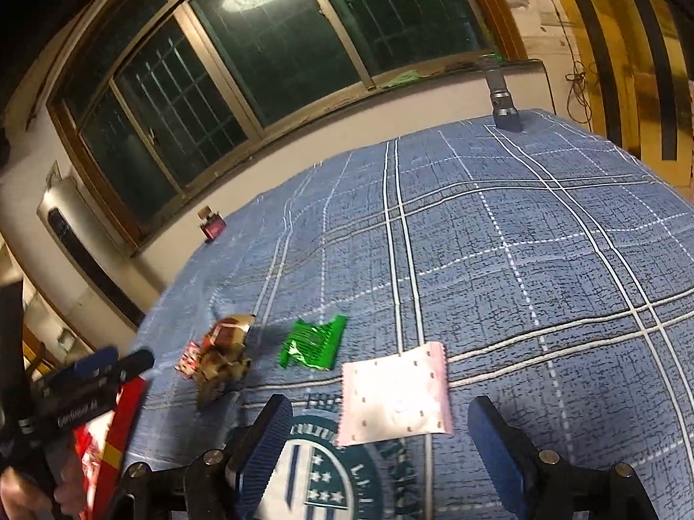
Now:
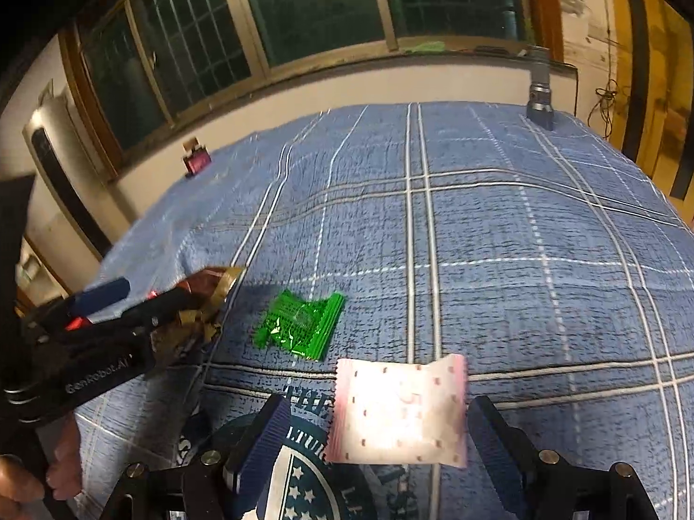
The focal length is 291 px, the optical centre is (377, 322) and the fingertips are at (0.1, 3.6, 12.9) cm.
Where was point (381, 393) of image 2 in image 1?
[375, 383]
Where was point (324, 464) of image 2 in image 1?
[338, 449]
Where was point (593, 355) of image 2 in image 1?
[563, 316]
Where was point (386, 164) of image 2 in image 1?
[369, 202]
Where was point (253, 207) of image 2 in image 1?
[268, 259]
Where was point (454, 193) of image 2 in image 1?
[424, 213]
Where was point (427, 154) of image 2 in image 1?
[401, 185]
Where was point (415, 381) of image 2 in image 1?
[399, 367]
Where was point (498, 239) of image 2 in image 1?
[463, 241]
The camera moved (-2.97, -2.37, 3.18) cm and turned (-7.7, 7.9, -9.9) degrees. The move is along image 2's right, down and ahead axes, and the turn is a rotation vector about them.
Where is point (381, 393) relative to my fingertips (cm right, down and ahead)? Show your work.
Match in image 1: (375, 383)
Lens distortion: small
Without the rotation = (375, 383) rotated by (7.7, -7.9, 9.9) degrees = (328, 339)
Shift in y = 339 - 393 = -54 px
Pixels from centre = 339 - 322 = 17 px
Depth = (focal length * move down - pixels from centre * move ahead) / shift = (291 * (-2.37) - 17 * 3.18) / (-54) = (-689.67 - 54.06) / (-54) = -743.73 / (-54) = 13.8 cm
Right of the camera = (x - centre x) * depth / focal length = (381 - 377) * 13.8 / 291 = 0.2 cm
Down from the camera = (y - centre y) * depth / focal length = (393 - 322) * 13.8 / 291 = 3.4 cm
From the fingertips = (right, down, depth) - fingertips = (0.2, 3.4, 13.8) - (0.1, 3.6, 12.9) = (0.1, -0.2, 0.9) cm
Is that point where the fingertips would close? maybe
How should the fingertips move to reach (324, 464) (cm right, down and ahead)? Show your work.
Match in image 1: (338, 449)
Lens distortion: significant, but it mostly cancels in the depth
Without the rotation = (338, 449) rotated by (7.7, -7.9, 9.9) degrees = (281, 396)
Shift in y = 396 - 464 = -68 px
Pixels from centre = 396 - 322 = 74 px
Depth = (focal length * move down - pixels from centre * move ahead) / shift = (291 * (-2.37) - 74 * 3.18) / (-68) = (-689.67 - 235.32) / (-68) = -924.99 / (-68) = 13.6 cm
Right of the camera ≈ -2.7 cm
Down from the camera ≈ 7.4 cm
From the fingertips = (right, down, depth) - fingertips = (-2.7, 7.4, 13.6) - (0.1, 3.6, 12.9) = (-2.8, 3.8, 0.7) cm
Is that point where the fingertips would close? no
